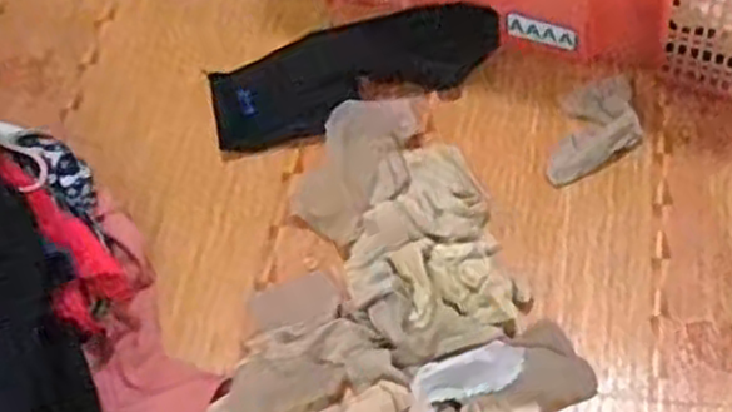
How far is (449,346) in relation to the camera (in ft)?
2.103

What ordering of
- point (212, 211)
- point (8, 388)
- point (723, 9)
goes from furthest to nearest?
point (212, 211), point (723, 9), point (8, 388)

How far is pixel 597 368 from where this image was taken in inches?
24.96

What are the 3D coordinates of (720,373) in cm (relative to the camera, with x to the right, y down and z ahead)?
(25.3, 11.9, 61.7)

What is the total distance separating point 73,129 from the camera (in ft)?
2.640

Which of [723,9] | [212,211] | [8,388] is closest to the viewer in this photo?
[8,388]

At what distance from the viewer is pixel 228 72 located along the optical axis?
81.8 cm

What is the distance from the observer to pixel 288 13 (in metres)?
0.845

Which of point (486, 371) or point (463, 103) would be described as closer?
point (486, 371)

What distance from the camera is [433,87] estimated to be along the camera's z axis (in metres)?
0.783

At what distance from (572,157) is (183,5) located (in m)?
0.375

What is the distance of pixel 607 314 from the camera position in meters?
0.654

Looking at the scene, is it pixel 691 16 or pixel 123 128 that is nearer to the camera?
pixel 691 16

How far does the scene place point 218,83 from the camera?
0.812m

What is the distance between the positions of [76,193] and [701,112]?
0.484 m

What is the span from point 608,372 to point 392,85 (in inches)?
12.12

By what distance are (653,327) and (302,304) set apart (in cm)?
26.1

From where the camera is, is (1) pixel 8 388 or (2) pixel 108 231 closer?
(1) pixel 8 388

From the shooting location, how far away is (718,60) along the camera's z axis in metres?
0.699

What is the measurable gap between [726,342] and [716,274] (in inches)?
2.18

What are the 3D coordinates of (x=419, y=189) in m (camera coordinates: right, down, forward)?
(0.043, -0.012, 0.717)

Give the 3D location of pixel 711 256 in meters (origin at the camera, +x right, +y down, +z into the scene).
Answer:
(0.262, 0.036, 0.663)

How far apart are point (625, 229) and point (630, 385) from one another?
12.6cm
